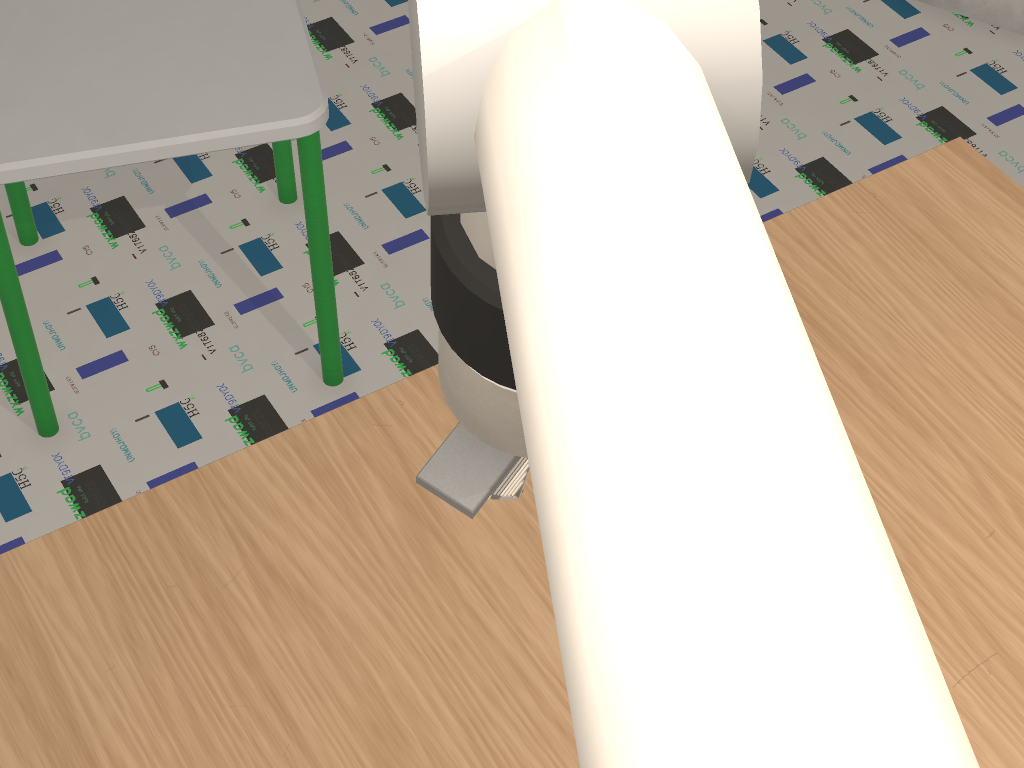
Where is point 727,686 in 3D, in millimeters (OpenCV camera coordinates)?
(30, 43, 258)

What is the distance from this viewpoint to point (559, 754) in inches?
39.77

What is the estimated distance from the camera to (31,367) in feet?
7.584

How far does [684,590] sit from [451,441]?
341 mm

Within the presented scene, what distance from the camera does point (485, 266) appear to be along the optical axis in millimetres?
527

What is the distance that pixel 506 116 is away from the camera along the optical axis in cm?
41.6

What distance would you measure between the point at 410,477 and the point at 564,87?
75.4cm

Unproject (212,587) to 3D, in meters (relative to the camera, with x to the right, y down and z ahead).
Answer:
(-0.177, 0.121, 1.088)

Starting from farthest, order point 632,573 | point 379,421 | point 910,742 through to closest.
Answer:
point 379,421 > point 632,573 > point 910,742

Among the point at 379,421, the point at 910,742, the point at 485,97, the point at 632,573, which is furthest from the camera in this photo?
the point at 379,421

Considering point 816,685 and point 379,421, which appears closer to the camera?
point 816,685

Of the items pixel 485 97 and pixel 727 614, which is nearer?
pixel 727 614

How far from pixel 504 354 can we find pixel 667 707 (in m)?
0.291

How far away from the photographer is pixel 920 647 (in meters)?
0.278

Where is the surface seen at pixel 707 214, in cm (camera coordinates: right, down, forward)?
(3.8, -3.3, 36.1)

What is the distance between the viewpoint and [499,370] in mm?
556

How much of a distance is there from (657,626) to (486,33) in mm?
204

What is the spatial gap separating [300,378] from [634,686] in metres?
2.232

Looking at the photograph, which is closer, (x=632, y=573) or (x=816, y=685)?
(x=816, y=685)

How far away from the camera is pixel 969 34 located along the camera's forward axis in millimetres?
3007

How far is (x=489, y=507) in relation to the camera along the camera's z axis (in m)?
1.129

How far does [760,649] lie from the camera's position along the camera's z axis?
0.262 meters

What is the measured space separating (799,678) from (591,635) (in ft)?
0.132
